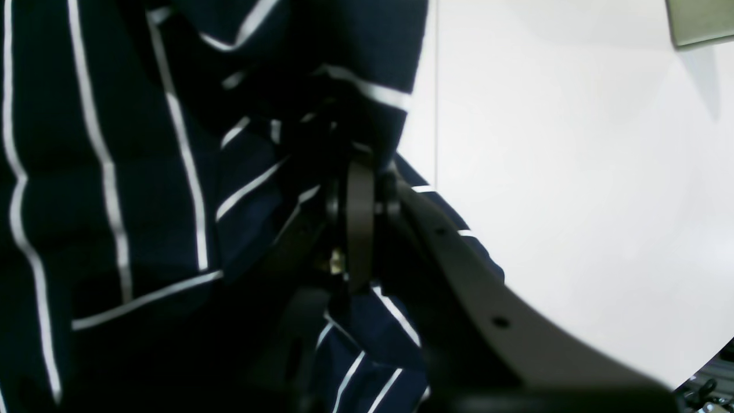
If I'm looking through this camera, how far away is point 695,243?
From the lens, point 695,243 is about 38.2 centimetres away.
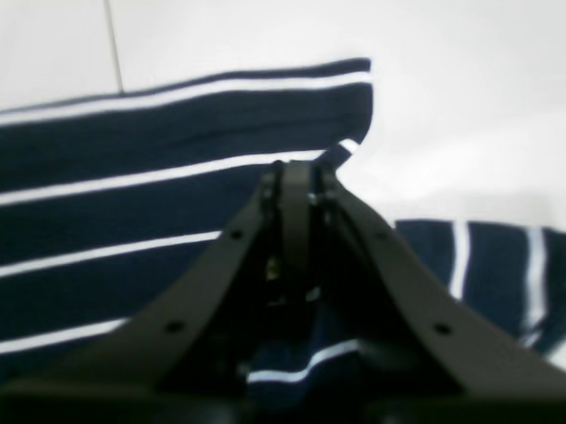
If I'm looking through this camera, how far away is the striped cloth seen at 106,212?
From the lens, the striped cloth seen at 106,212 is about 12.0 centimetres away.
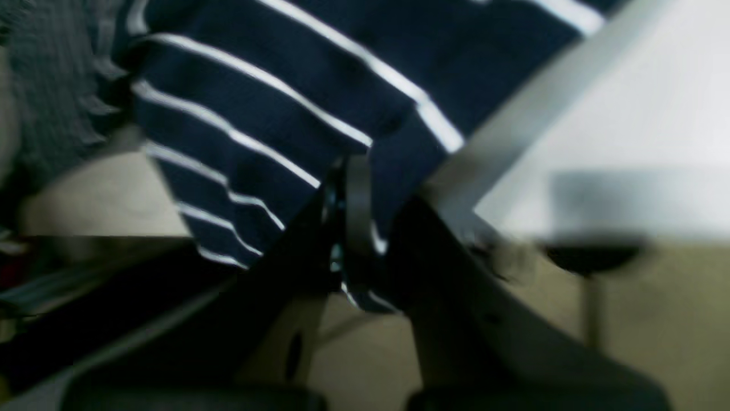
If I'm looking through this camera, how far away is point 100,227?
From the lens, point 100,227 is about 31.7 centimetres away.
